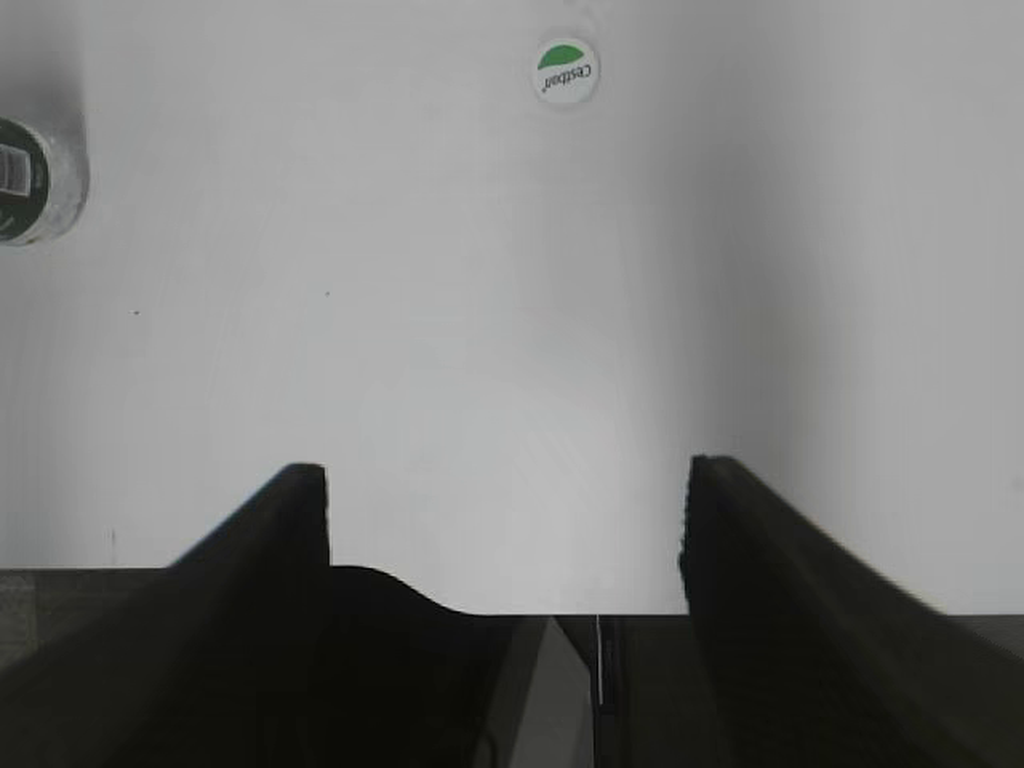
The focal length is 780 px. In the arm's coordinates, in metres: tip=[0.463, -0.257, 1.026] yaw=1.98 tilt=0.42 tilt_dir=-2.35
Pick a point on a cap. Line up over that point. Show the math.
Cap: at (567, 72)
Spot straight below the gripper: (586, 388)
Error right in the picture: about -0.008 m
Error up in the picture: about 0.142 m
Picture right, in the arm's axes = (cos(yaw), sin(yaw)) = (cos(1.98), sin(1.98)) = (-0.398, 0.917)
Picture up, in the arm's axes = (-sin(yaw), cos(yaw)) = (-0.917, -0.398)
Move = error right * picture right + error up * picture up = -0.008 * (-0.398, 0.917) + 0.142 * (-0.917, -0.398) = (-0.127, -0.064) m
Target = tip + move = (0.463, -0.257) + (-0.127, -0.064) = (0.336, -0.321) m
Length of the move = sqrt((-0.127)^2 + (-0.064)^2) = 0.142 m
Lined up before moving (within 0.02 m)? 0.142 >= 0.02, so no
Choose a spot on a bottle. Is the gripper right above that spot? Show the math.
Bottle: at (37, 178)
Spot straight below the gripper: (586, 388)
Error right in the picture: about -0.246 m
Error up in the picture: about 0.097 m
Picture right, in the arm's axes = (cos(yaw), sin(yaw)) = (cos(1.98), sin(1.98)) = (-0.398, 0.917)
Picture up, in the arm's axes = (-sin(yaw), cos(yaw)) = (-0.917, -0.398)
Move = error right * picture right + error up * picture up = -0.246 * (-0.398, 0.917) + 0.097 * (-0.917, -0.398) = (0.009, -0.264) m
Target = tip + move = (0.463, -0.257) + (0.009, -0.264) = (0.472, -0.521) m
Length of the move = sqrt(0.009^2 + (-0.264)^2) = 0.264 m
Lined up (within 0.02 m)? 0.264 >= 0.02, so no
